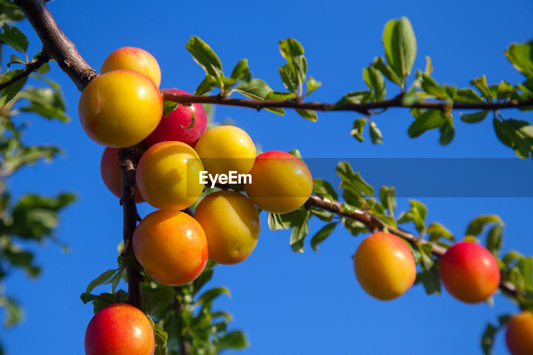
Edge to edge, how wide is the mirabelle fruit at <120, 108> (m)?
Close to 0.030 m.
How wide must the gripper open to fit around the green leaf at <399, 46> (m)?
Best guess: 0.012 m.
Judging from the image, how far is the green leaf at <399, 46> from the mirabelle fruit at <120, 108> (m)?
Somewhere around 0.107 m.
